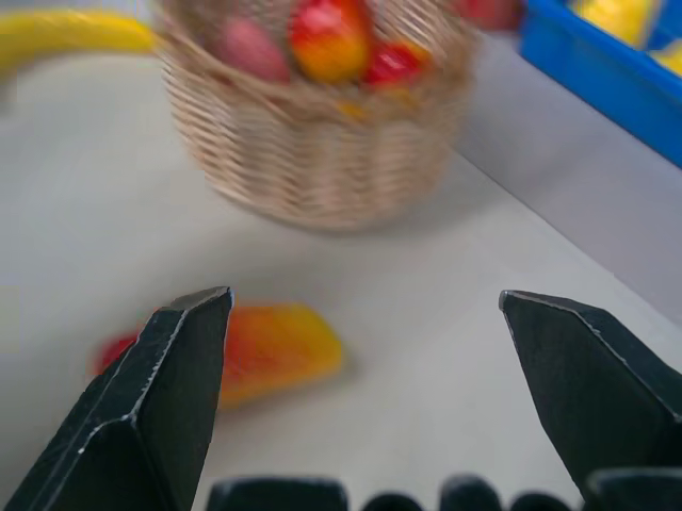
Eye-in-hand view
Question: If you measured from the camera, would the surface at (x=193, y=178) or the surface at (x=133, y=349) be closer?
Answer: The surface at (x=133, y=349)

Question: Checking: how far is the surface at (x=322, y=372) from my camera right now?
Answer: 21.0 cm

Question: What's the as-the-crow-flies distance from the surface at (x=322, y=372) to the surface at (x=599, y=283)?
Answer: 21.7 cm

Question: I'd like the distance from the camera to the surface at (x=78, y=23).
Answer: 33.9 cm

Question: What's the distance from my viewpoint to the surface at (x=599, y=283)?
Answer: 29.9 cm

